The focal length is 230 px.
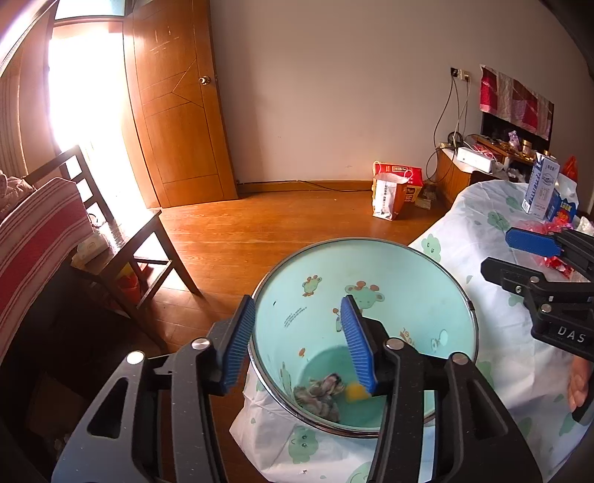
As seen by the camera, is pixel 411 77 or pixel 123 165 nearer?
pixel 411 77

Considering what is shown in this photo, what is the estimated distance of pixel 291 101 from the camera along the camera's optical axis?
1382 millimetres

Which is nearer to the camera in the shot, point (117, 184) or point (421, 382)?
point (421, 382)

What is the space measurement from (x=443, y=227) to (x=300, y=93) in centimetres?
146.3

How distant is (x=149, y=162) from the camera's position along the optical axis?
5.186ft

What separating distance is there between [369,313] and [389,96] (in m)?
1.556

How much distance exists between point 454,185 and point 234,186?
1.626 meters

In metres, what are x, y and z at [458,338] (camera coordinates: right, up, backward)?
(0.165, -0.097, -0.178)

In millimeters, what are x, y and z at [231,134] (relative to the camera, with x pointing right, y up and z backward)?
(-505, 832, -1557)

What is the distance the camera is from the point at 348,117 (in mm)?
1415

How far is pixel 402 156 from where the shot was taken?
1.529 meters

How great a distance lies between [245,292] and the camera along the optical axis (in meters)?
1.041

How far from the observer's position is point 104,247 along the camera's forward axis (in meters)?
0.610

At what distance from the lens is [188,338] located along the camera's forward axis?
0.840 m

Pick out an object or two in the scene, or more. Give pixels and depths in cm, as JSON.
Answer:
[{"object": "grey crumpled wad", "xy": [319, 393], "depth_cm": 27.3}, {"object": "round bin", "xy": [371, 275], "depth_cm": 29.9}]

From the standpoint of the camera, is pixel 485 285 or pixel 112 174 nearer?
pixel 485 285

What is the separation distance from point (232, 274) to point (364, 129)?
4.275 ft

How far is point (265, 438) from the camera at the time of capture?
26.2cm
